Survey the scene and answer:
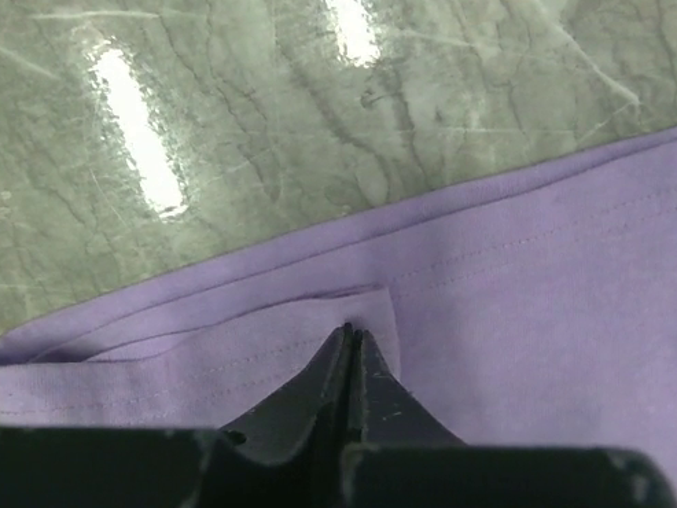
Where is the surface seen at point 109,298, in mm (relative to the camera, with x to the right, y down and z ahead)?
(-66, 13, 160)

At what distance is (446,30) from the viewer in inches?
5.53

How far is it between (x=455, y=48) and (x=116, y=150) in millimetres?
95

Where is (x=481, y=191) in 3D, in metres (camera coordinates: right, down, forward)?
(0.040, -0.018, 0.150)

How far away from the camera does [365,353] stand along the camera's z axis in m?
0.121

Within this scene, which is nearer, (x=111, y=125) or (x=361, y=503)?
(x=361, y=503)

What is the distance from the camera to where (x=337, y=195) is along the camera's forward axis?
152mm

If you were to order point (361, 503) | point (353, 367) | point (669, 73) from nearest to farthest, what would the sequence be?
1. point (361, 503)
2. point (353, 367)
3. point (669, 73)

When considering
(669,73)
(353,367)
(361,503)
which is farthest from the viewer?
(669,73)

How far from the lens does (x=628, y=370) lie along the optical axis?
162 millimetres

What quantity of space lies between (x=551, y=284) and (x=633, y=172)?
0.039 metres

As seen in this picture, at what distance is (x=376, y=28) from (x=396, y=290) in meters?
0.071

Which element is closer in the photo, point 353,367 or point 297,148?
point 353,367

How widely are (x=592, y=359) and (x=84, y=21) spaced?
172 mm

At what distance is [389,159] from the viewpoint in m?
0.149

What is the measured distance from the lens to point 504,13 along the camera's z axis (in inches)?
5.47

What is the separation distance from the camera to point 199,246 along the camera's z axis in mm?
157

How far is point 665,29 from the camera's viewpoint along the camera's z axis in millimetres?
139

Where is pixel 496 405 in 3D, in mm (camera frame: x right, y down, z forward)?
(50, 48, 166)

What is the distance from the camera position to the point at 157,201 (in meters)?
0.154

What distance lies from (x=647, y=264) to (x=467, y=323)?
0.056 metres

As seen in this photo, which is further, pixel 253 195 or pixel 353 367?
pixel 253 195

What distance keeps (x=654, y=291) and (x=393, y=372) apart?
0.272 ft
